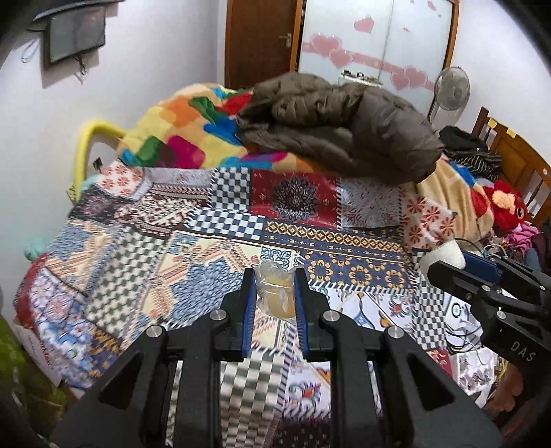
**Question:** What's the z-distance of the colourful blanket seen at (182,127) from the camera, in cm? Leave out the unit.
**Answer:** 55.6

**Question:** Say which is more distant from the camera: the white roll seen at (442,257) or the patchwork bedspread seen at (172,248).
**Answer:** patchwork bedspread

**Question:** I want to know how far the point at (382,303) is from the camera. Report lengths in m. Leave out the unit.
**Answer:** 0.297

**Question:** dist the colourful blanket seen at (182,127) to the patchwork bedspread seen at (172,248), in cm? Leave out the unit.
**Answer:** 40.8

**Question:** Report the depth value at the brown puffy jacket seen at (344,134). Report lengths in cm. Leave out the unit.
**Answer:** 39.9

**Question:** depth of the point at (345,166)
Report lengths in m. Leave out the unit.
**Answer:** 0.424

